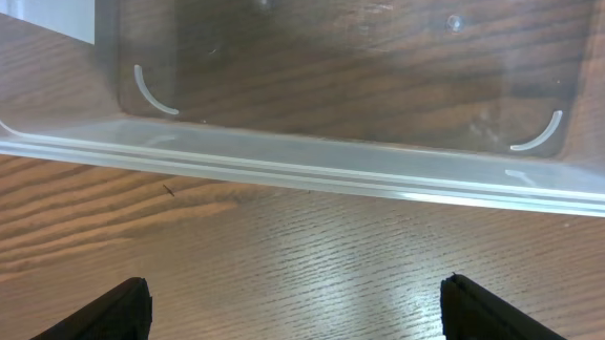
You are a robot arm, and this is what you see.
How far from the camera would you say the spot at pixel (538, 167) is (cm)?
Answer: The depth is 22.3 centimeters.
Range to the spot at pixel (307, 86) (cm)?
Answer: It's 21.7 centimeters away.
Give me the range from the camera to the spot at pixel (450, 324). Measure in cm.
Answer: Roughly 9.0 centimeters.
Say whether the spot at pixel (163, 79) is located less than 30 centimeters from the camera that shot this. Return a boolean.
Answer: True
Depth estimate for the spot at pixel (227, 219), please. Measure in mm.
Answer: Roughly 229 millimeters from the viewpoint.
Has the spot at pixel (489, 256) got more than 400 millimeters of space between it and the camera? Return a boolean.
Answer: False
